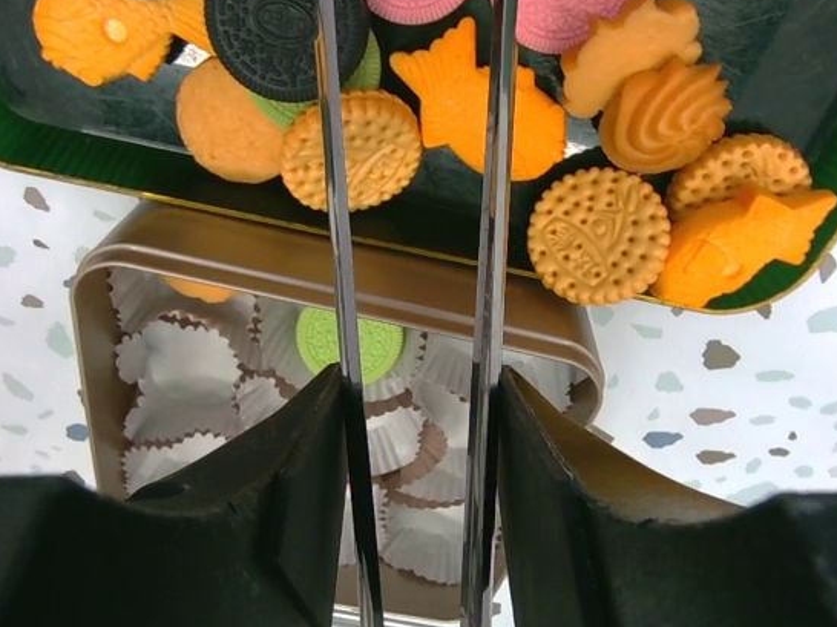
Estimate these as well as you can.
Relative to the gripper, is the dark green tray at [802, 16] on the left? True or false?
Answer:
False.
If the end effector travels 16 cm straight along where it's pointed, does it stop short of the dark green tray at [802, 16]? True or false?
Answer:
False.
